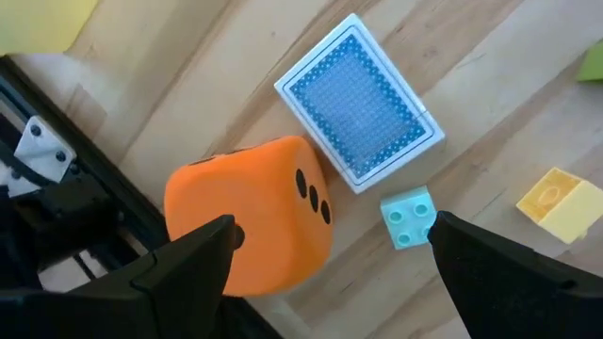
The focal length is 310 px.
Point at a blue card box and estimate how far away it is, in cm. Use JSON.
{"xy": [360, 99], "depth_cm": 18.8}
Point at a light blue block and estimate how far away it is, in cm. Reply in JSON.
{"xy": [409, 217], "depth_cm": 19.5}
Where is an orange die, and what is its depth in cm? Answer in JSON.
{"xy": [250, 212], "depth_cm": 15.6}
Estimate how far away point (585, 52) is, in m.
0.168
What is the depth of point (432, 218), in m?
0.191
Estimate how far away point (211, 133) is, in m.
0.241
